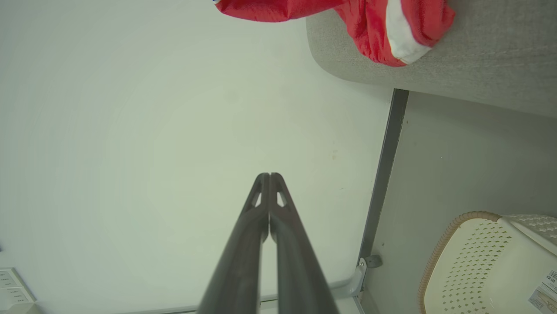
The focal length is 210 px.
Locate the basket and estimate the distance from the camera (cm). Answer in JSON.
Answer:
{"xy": [487, 266], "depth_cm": 40.4}

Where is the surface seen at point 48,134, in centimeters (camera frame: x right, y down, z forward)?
(-57.7, -9.6, 50.5)

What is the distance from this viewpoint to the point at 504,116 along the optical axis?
375 millimetres

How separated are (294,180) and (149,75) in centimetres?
47.2

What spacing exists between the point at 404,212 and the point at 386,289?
1.124 feet

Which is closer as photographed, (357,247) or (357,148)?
(357,148)

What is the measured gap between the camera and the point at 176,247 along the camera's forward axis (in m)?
0.735

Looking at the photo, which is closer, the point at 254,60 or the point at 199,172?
the point at 254,60

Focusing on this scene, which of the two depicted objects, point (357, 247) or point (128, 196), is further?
point (357, 247)

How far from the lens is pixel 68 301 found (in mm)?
761

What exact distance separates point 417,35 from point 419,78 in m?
0.087

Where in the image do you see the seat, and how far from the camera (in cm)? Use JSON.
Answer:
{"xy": [478, 65], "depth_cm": 13.7}

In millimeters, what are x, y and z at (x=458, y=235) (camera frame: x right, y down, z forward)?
(306, 106, 354)

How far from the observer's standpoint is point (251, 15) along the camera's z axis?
0.191 metres

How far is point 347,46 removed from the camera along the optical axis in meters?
0.274

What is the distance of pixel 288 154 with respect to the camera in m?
0.637

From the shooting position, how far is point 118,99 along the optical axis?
0.503m

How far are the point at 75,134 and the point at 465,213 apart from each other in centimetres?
84.6

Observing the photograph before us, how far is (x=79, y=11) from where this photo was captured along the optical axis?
1.353 feet
